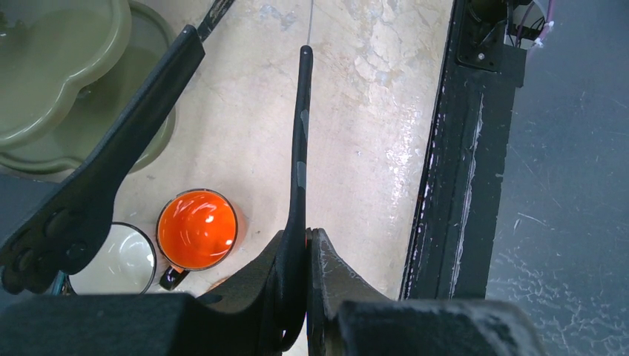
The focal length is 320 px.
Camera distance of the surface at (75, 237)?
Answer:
The surface at (75, 237) sits 12.0 cm from the camera.
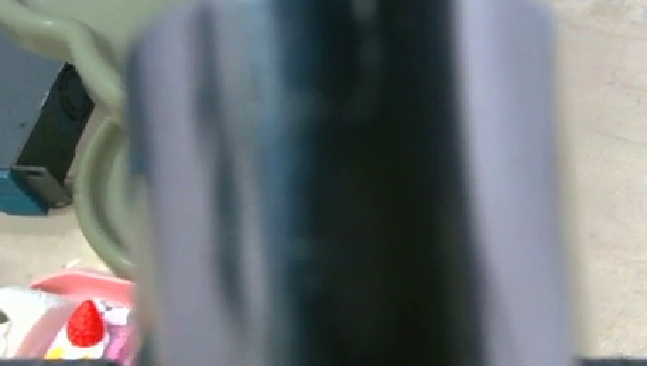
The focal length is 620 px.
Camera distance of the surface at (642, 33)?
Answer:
The surface at (642, 33) sits 40.2 cm from the camera.
